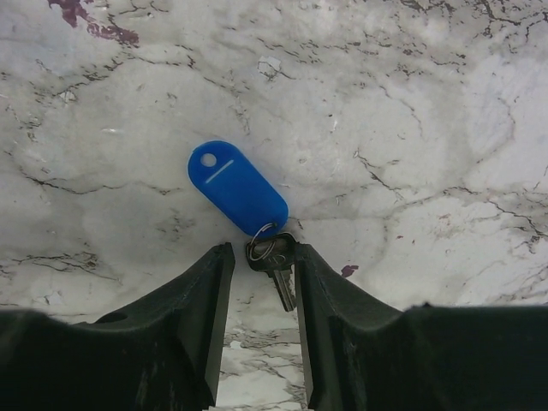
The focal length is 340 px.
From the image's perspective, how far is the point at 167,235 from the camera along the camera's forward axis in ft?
0.470

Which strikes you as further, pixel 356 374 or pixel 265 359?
pixel 265 359

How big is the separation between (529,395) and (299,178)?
114 millimetres

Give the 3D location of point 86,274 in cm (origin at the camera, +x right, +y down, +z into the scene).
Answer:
(-8.5, 2.9, 14.8)

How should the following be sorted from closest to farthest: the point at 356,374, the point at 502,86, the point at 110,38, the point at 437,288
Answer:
the point at 356,374
the point at 110,38
the point at 502,86
the point at 437,288

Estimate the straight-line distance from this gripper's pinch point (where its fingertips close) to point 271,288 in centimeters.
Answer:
2.9

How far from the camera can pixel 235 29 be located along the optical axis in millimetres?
107

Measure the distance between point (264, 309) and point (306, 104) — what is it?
107mm

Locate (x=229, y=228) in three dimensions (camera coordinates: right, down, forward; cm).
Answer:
(-2.1, 0.9, 14.6)

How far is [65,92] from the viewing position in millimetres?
108

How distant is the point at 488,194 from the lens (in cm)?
15.9

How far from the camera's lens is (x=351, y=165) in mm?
139

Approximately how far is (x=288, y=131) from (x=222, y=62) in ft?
0.111

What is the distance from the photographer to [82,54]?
10.4 centimetres

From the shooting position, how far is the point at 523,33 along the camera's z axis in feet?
0.398

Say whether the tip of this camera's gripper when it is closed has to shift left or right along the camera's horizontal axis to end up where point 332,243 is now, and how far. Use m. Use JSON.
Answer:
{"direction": "right", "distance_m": 0.032}

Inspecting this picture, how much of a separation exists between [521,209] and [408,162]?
74 mm

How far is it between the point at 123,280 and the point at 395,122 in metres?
0.136

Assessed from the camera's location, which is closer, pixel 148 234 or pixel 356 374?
pixel 356 374

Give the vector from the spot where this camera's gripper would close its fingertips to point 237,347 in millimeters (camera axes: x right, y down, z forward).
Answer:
(-16, 59, 40)

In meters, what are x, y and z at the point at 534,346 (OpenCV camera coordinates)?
(0.025, 0.013, 0.032)

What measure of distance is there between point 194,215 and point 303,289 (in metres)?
0.055

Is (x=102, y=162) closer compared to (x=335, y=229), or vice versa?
(x=102, y=162)

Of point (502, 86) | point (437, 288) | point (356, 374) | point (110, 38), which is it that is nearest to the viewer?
point (356, 374)

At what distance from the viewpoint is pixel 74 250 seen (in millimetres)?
140

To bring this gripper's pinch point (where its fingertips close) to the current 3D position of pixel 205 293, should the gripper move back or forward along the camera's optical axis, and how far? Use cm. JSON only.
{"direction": "back", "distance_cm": 5.1}

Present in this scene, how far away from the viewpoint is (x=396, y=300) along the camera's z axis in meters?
0.189
